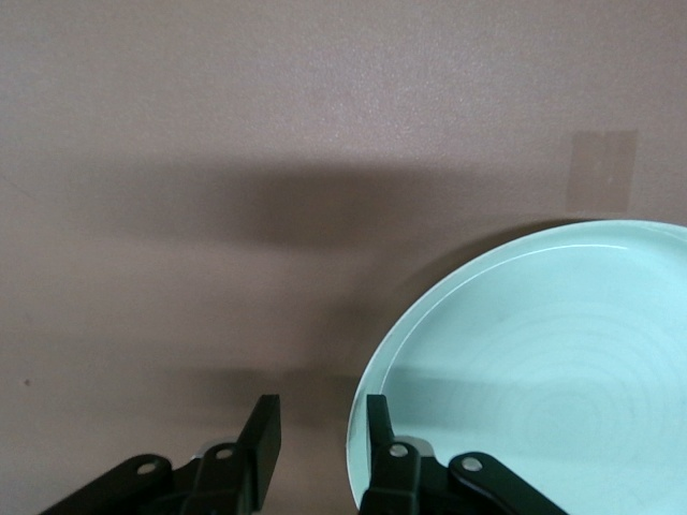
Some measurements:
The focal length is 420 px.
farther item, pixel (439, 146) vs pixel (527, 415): Pixel (527, 415).
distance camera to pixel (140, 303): 6.7 in.
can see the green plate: YES.
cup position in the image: Not visible.
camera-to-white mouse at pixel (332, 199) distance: Not in frame.
